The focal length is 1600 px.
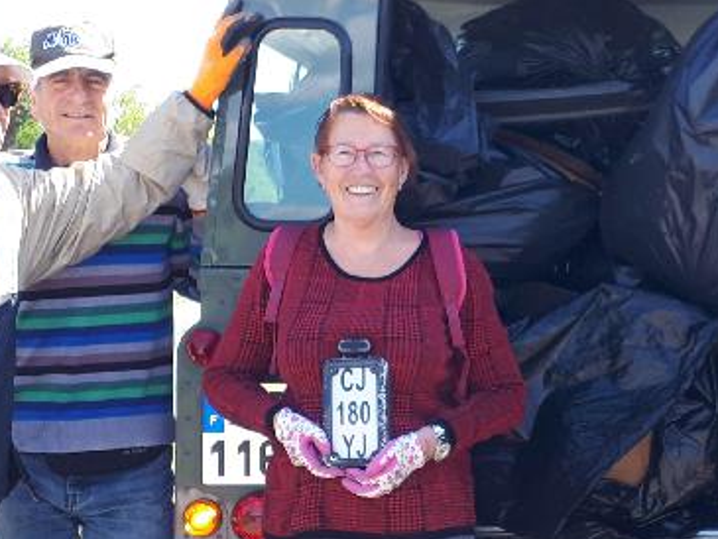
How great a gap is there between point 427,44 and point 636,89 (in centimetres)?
65

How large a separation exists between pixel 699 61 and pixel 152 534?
6.04 feet

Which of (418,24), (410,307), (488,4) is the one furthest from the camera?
(488,4)

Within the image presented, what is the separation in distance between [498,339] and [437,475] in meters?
0.34

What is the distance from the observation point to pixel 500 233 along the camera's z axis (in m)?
4.12

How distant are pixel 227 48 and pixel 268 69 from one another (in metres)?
0.15

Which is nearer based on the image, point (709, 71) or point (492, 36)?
point (709, 71)

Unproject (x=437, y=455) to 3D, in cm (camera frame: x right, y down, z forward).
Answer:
(17, 40, 346)

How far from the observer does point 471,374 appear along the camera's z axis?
11.9 ft

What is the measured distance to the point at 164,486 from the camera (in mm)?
4211

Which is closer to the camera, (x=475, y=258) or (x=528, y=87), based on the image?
(x=475, y=258)

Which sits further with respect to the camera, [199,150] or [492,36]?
[492,36]

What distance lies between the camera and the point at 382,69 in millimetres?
3945

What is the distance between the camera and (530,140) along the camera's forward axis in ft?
14.5

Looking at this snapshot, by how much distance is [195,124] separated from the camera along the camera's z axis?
4.02 m

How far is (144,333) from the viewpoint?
422 centimetres

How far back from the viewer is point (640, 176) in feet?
13.1

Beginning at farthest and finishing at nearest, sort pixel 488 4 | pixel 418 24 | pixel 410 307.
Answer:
pixel 488 4
pixel 418 24
pixel 410 307

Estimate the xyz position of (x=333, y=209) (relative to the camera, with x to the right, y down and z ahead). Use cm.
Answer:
(-6, -14, 383)

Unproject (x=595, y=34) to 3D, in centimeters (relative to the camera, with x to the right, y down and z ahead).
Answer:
(70, -70, 473)

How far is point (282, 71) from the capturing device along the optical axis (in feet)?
13.3

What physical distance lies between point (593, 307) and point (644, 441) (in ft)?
1.25

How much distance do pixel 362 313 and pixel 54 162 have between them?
124 centimetres
